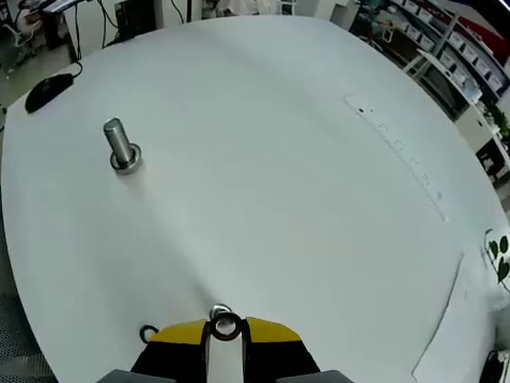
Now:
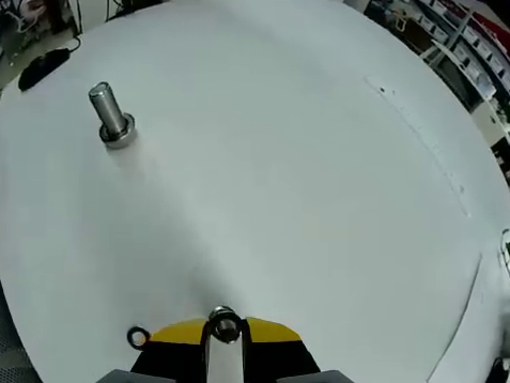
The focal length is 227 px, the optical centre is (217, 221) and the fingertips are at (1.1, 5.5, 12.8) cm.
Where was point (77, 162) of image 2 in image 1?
[88, 184]
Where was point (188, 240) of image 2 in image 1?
[189, 253]
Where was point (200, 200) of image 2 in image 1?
[198, 219]
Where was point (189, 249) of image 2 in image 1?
[190, 262]
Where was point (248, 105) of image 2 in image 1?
[237, 133]
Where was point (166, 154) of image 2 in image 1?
[168, 180]
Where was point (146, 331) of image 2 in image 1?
[156, 328]
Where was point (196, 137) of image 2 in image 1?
[193, 164]
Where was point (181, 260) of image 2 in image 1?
[184, 269]
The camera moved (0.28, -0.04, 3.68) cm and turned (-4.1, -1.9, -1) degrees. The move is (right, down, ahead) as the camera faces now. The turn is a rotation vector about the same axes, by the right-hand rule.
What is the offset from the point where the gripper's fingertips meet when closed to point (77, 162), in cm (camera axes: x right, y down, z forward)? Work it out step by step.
In image 1: (88, 184)
Lens distortion: too large to triangulate
Depth ~ 19.1 cm
Right of the camera ~ -14.1 cm
Down from the camera ~ -6.0 cm
Offset = (right, down, depth) - fingertips = (-14.1, -6.0, 19.1) - (1.1, 5.5, 12.8) = (-15.2, -11.5, 6.3) cm
Would the fingertips close on that exact spot? no
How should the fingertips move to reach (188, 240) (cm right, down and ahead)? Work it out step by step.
In image 1: (189, 253)
Lens distortion: small
Corrected for the turn = (189, 253) rotated by (4.1, 1.9, 1) degrees = (196, 236)
Parallax in x = 196 - 188 = 8 px, too small to triangulate
Depth ~ 17.1 cm
Right of the camera = (x - centre x) * depth / focal length = (188 - 217) * 17.1 / 227 = -2.2 cm
Down from the camera = (y - centre y) * depth / focal length = (240 - 221) * 17.1 / 227 = 1.4 cm
Offset = (right, down, depth) - fingertips = (-2.2, 1.4, 17.1) - (1.1, 5.5, 12.8) = (-3.3, -4.1, 4.3) cm
Would the fingertips close on that exact spot? no
